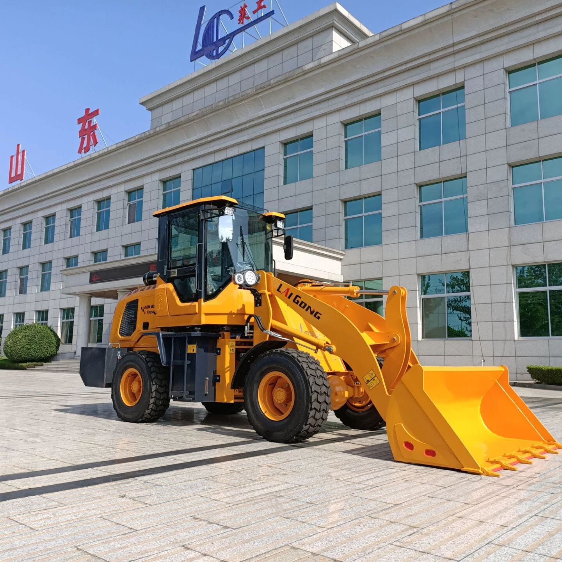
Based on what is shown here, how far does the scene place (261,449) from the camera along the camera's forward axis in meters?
6.31

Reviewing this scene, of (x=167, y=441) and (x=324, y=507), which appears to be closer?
(x=324, y=507)

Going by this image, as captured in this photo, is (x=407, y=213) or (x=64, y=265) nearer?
(x=407, y=213)

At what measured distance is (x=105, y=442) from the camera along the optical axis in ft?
22.2

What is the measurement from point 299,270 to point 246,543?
18091 millimetres

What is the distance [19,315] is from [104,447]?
132 ft

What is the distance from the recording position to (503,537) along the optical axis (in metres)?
3.34

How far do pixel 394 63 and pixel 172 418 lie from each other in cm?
1878

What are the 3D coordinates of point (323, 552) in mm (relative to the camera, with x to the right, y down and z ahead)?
(242, 1540, 3076)

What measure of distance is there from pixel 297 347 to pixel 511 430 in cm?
278

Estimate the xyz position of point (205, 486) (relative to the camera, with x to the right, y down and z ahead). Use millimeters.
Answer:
(-636, 1736, 4590)

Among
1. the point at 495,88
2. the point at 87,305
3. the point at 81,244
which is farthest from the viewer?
the point at 81,244

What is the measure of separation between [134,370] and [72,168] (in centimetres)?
3323

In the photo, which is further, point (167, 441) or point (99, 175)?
point (99, 175)

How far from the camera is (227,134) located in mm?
29094

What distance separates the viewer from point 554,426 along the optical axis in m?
8.57

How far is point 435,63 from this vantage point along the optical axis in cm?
2156

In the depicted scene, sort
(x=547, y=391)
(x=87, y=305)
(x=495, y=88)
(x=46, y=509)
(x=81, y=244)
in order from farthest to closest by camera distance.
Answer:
1. (x=81, y=244)
2. (x=87, y=305)
3. (x=495, y=88)
4. (x=547, y=391)
5. (x=46, y=509)

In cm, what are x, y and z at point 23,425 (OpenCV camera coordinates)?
(-395, 222, 831)

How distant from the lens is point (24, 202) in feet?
141

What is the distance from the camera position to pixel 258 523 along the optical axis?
3594 millimetres

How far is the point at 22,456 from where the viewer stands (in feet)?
19.5

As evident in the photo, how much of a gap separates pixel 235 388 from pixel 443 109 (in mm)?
17628
